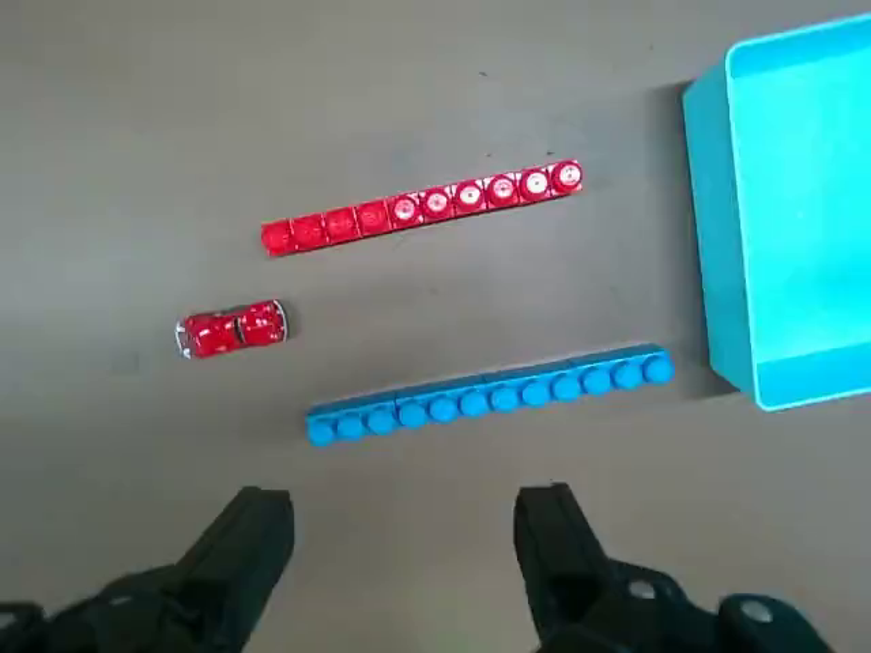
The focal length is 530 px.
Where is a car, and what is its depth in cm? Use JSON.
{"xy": [259, 325], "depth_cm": 53.3}
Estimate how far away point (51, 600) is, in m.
0.626
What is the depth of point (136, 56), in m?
0.511
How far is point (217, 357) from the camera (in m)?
0.570
